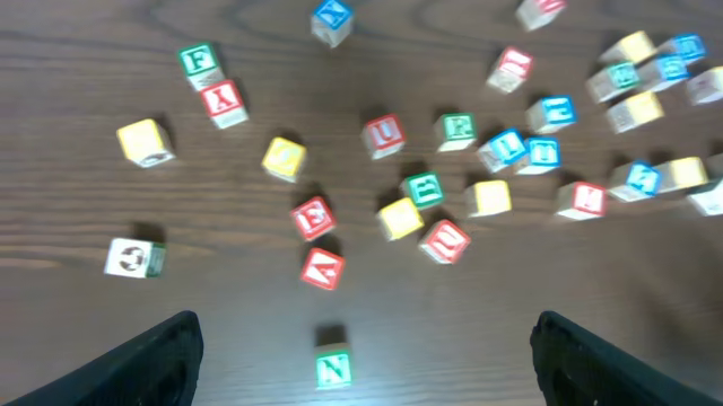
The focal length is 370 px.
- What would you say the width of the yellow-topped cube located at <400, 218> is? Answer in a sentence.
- The real-world width of the yellow-topped cube located at <400, 218> is close to 1.4 inches.
